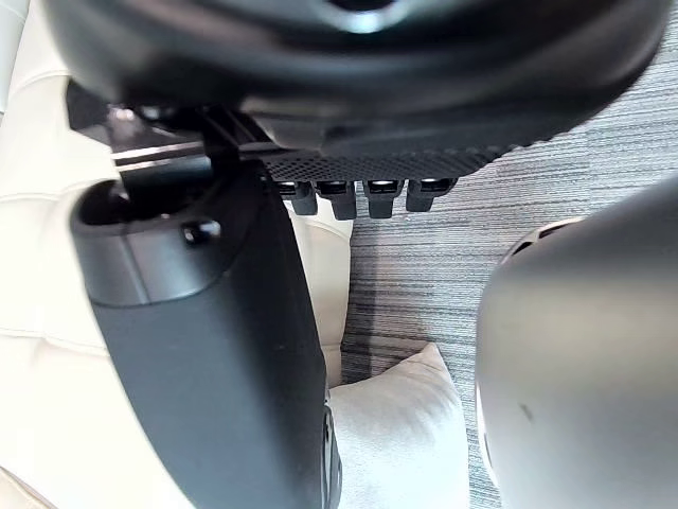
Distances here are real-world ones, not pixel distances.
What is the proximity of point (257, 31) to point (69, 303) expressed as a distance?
42.4 cm

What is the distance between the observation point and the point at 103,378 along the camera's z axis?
0.311m

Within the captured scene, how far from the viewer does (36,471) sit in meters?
0.331

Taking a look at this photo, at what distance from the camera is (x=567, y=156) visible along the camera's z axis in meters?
0.522

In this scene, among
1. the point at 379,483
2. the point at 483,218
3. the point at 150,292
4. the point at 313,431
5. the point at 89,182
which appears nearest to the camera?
the point at 150,292

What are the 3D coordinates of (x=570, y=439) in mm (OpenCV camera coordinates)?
(32, 26, 45)

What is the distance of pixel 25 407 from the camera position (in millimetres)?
350

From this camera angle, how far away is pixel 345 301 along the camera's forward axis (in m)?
0.581

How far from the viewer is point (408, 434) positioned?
1.184ft

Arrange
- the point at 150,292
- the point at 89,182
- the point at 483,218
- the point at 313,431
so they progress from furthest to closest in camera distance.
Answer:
1. the point at 483,218
2. the point at 89,182
3. the point at 313,431
4. the point at 150,292

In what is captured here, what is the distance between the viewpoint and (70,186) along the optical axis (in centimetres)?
37.5

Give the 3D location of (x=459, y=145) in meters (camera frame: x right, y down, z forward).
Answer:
(0.022, -0.022, 0.062)

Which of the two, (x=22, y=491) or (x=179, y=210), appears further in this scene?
(x=22, y=491)

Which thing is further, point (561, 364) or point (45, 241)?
point (45, 241)

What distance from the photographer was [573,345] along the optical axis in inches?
1.81

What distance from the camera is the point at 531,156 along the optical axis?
0.544 meters

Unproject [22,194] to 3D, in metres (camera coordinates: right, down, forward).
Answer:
(-0.435, -0.087, 0.421)

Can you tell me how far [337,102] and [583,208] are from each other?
59.2 centimetres

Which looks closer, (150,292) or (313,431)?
(150,292)

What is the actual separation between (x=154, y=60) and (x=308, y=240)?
1.370 ft

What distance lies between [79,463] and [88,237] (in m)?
0.405

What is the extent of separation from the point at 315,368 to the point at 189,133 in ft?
0.174

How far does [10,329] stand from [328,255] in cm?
41.9
